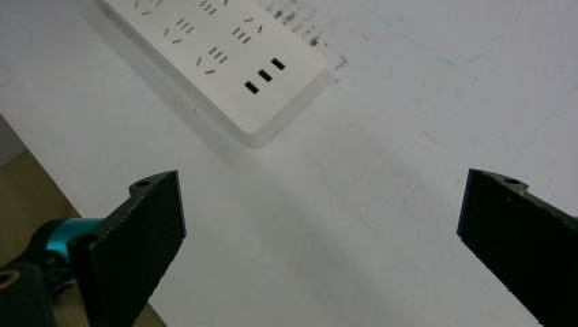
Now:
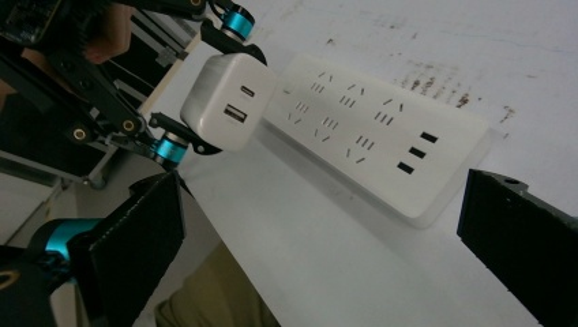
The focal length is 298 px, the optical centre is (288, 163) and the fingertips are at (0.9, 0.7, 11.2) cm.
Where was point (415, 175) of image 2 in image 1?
[258, 95]
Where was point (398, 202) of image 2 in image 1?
[239, 118]
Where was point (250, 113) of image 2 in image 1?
out of view
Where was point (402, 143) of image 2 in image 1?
[254, 64]
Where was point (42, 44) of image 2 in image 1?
out of view
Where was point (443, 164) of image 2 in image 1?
[284, 90]
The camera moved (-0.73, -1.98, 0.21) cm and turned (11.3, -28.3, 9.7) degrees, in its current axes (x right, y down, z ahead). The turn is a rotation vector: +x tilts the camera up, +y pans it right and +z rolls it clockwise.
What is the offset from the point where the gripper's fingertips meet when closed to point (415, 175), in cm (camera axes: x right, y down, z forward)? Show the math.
In image 1: (258, 95)
Lens distortion: small
Without the rotation = (258, 95) rotated by (-11.3, 28.3, -9.7) degrees = (403, 146)
Shift in y = 146 - 175 = -29 px
Pixels from centre = 146 - 163 = -17 px
Depth = (focal length × move down - pixels from centre × move ahead) / shift = (298 × (-1.98) - (-17) × 0.21) / (-29) = (-590.04 - (-3.57)) / (-29) = -586.47 / (-29) = 20.2 cm
Right of the camera = (x - centre x) × depth / focal length = (415 - 288) × 20.2 / 298 = 8.6 cm
Down from the camera = (y - centre y) × depth / focal length = (175 - 163) × 20.2 / 298 = 0.8 cm
Offset = (right, down, depth) - fingertips = (8.6, 0.8, 20.2) - (0.9, 0.7, 11.2) = (7.7, 0.1, 9.0) cm
Would closing now pinch that exact spot? no
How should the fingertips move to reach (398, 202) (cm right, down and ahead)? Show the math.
In image 1: (239, 118)
Lens distortion: small
Without the rotation = (239, 118) rotated by (-11.3, 28.3, -9.7) degrees = (388, 174)
Shift in y = 174 - 202 = -28 px
Pixels from centre = 174 - 163 = 11 px
Depth = (focal length × move down - pixels from centre × move ahead) / shift = (298 × (-1.98) - 11 × 0.21) / (-28) = (-590.04 - 2.31) / (-28) = -592.35 / (-28) = 21.2 cm
Right of the camera = (x - centre x) × depth / focal length = (398 - 288) × 21.2 / 298 = 7.8 cm
Down from the camera = (y - centre y) × depth / focal length = (202 - 163) × 21.2 / 298 = 2.8 cm
Offset = (right, down, depth) - fingertips = (7.8, 2.8, 21.2) - (0.9, 0.7, 11.2) = (6.9, 2.1, 10.0) cm
Would closing now pinch that exact spot? no
